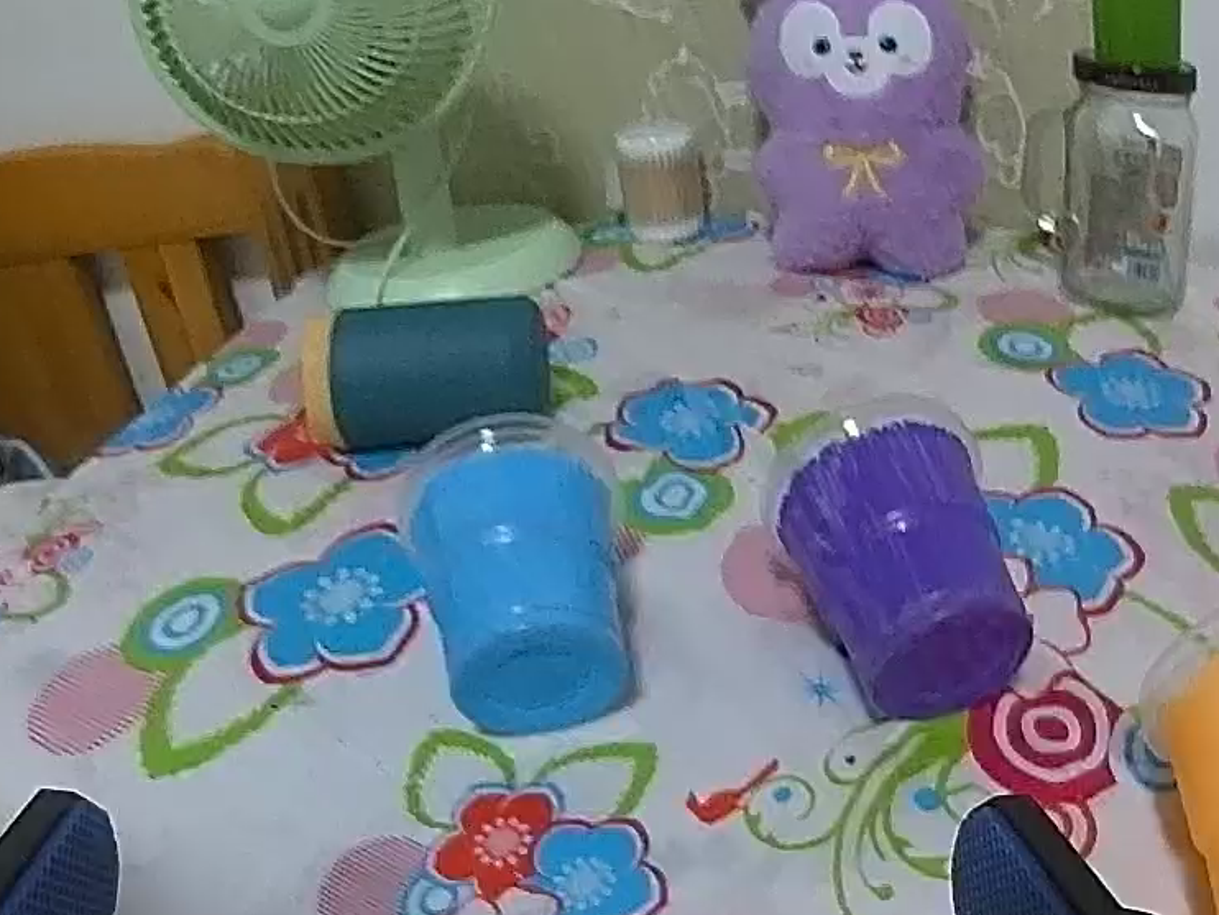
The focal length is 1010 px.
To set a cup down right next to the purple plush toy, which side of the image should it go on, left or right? right
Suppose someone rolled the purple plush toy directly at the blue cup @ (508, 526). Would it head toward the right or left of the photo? left
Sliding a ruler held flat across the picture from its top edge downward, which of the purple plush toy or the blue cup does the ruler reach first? the purple plush toy
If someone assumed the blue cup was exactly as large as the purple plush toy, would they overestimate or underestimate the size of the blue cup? overestimate
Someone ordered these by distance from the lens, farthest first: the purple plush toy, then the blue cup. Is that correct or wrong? correct
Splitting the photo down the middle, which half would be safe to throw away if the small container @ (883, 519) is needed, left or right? left
